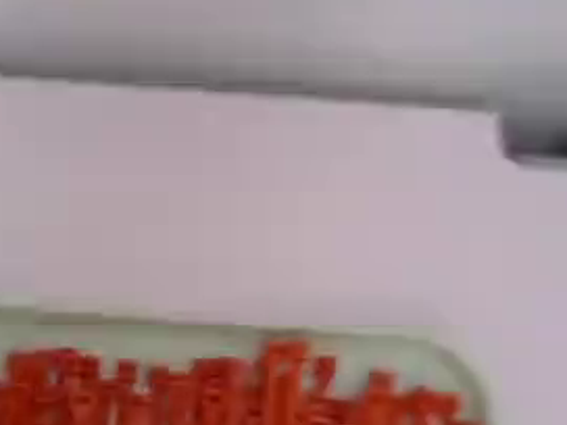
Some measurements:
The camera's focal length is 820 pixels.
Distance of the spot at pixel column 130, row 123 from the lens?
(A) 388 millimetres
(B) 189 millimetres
(A)
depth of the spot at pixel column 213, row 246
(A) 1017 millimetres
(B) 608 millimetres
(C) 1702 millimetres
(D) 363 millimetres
(D)
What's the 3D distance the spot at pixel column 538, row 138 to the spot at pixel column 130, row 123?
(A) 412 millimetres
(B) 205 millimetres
(B)
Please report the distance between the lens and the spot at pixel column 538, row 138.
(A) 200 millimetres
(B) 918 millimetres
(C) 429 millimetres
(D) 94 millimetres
(C)
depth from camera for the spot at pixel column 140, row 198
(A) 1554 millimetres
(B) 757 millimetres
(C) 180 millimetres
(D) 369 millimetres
(D)
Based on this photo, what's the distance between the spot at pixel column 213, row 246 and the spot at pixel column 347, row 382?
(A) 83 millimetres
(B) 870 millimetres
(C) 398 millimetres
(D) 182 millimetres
(A)
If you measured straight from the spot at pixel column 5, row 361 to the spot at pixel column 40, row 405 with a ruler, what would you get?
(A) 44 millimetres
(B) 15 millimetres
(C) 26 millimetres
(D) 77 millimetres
(C)
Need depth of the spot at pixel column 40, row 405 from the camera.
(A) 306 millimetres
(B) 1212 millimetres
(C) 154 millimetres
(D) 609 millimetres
(A)
